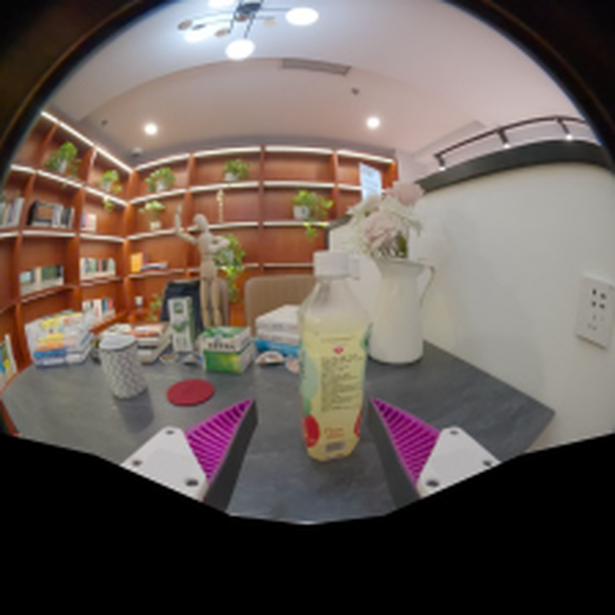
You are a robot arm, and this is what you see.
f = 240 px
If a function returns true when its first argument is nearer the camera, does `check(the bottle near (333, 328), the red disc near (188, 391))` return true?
yes

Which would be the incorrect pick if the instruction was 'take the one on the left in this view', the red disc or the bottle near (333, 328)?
the bottle

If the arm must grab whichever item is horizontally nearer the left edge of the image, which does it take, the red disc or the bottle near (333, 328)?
the red disc

